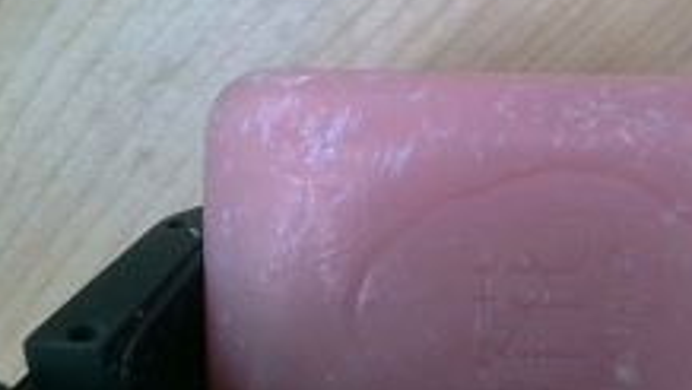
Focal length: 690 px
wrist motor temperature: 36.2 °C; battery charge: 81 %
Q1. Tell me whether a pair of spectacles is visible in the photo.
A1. No, there isn't.

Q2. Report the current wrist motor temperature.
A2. The wrist motor temperature is 36.2 °C.

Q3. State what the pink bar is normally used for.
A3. Washing hands or the body.

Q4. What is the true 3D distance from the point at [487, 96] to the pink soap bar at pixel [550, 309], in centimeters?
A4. 2.3 cm

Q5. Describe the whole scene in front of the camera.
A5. A pink bar of soap with rounded corners and a pressed design on its face fills much of the view. A black gripper part sits against its left side, and a pale wood-grained surface lies behind them.

